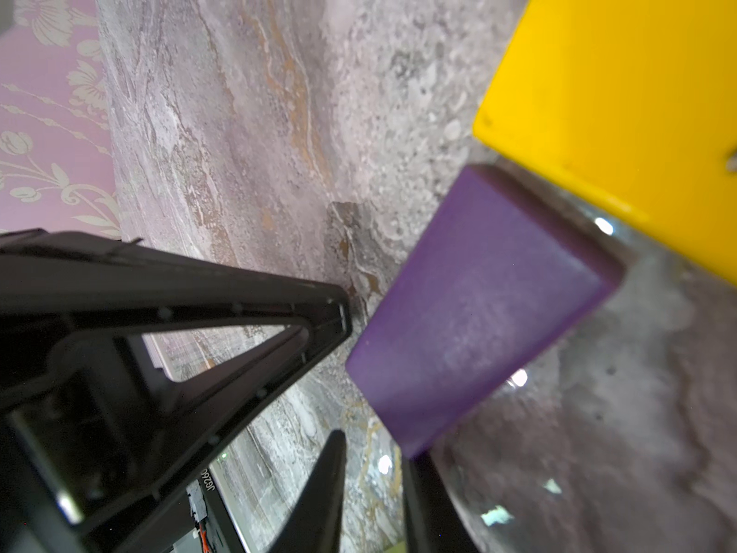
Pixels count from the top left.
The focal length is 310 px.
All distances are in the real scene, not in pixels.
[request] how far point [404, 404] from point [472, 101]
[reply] Roughly 6.4 centimetres
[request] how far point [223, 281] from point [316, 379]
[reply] Roughly 6.6 centimetres
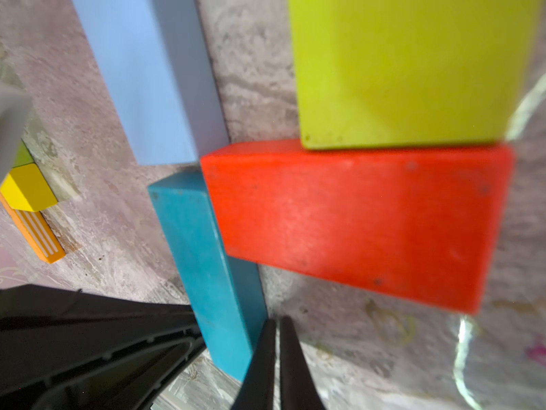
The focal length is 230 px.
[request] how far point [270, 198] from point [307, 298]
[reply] Roughly 4.6 centimetres
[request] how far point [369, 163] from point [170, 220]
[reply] Roughly 6.6 centimetres
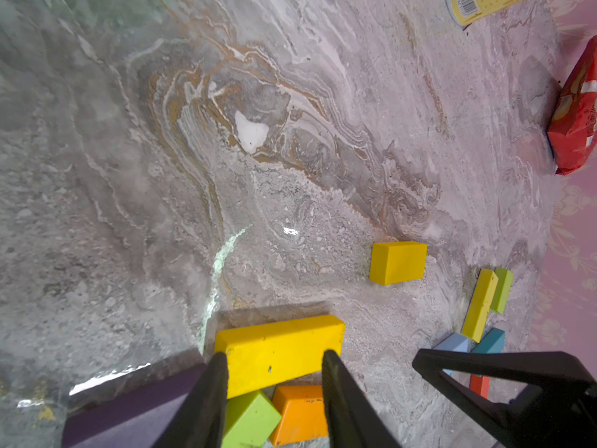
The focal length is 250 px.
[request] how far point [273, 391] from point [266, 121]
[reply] Roughly 16.2 centimetres
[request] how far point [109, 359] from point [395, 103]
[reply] Roughly 24.5 centimetres
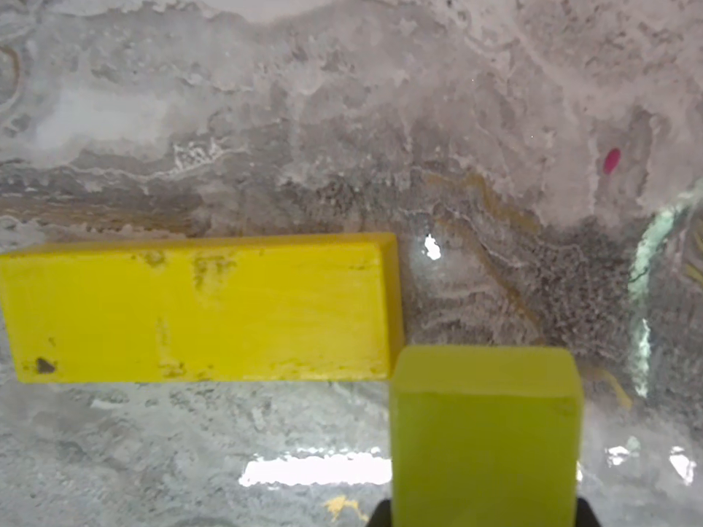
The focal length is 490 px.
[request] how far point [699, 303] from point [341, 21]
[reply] Roughly 10.0 centimetres
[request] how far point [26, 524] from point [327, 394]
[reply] Roughly 9.8 centimetres
